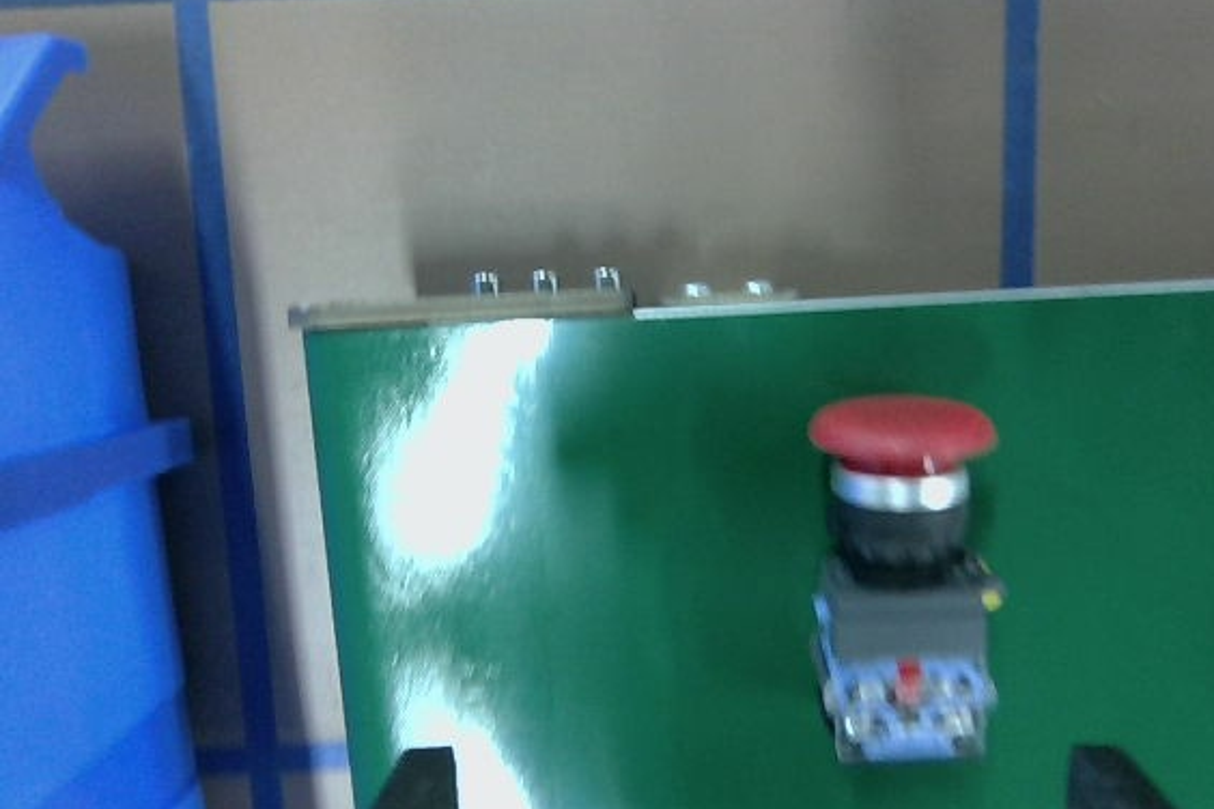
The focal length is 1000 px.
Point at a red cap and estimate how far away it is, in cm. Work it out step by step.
Position in the image: (892, 435)
Opposite edges: (810, 434), (995, 434)
Size in pixels = 995 - 810 = 185 px
Real size ≈ 4.3 cm
Depth = focal length * real size / size in pixels = 1000 * 4.3 / 185 = 23.2 cm
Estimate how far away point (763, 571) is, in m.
0.244
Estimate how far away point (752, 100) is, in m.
0.293
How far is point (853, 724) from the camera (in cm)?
22.7
